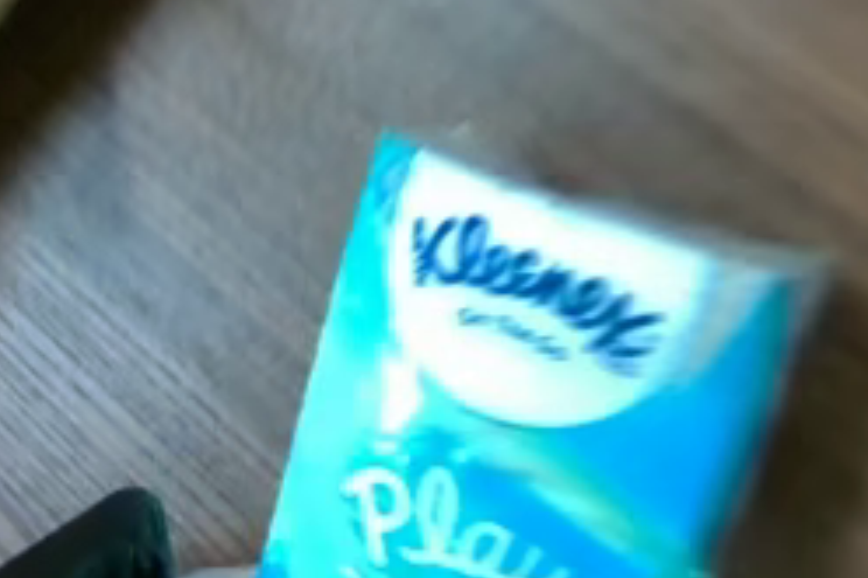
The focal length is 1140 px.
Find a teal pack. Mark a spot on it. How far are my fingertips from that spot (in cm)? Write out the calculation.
Where the fingertips would meet: pixel (564, 547), depth ≈ 9.5 cm
Teal pack: pixel (558, 338), depth ≈ 12.2 cm
Ahead = object depth − fingertip depth = 12.2 − 9.5 = 2.7 cm
Right of the fingertips ≈ -0.1 cm
Down from the fingertips ≈ -1.2 cm
Straight-line distance = √(ahead² + right² + down²) = √(2.7² + (-0.1)² + (-1.2)²) = 3.0 cm
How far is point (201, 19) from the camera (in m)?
0.178
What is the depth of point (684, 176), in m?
0.152
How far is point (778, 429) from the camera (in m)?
0.147
